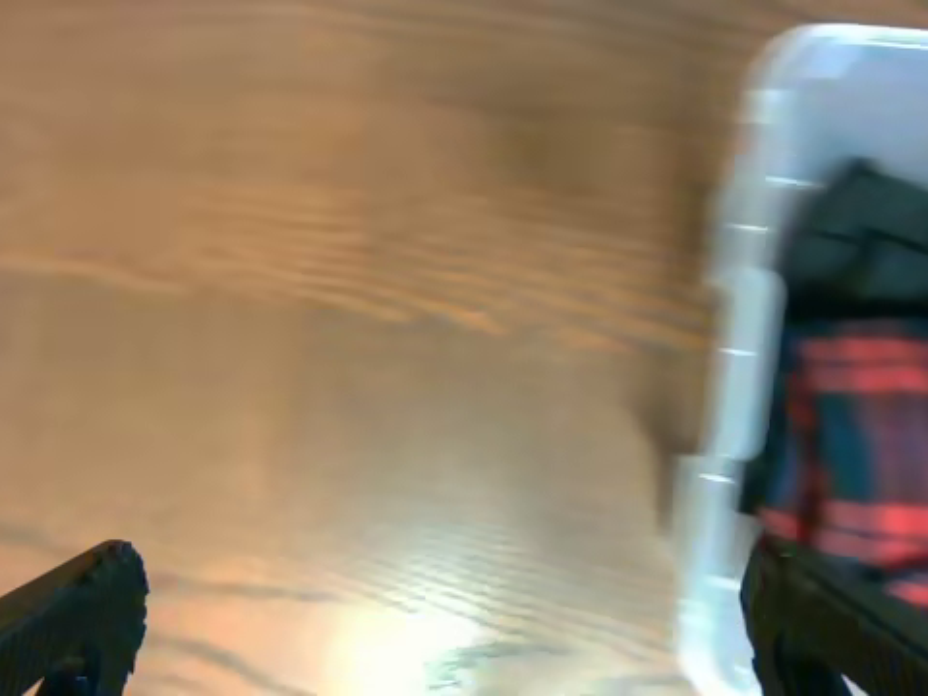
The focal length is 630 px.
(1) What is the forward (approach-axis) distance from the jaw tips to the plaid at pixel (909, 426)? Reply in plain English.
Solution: Approx. 16.4 cm.
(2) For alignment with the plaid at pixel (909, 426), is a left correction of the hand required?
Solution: no
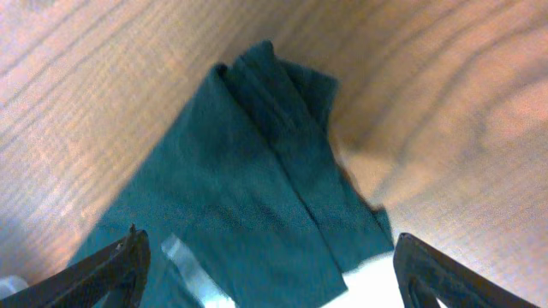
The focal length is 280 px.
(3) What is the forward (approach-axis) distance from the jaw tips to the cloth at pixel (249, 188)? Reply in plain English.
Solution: Approx. 6.5 cm.
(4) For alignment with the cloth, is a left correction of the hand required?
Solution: yes
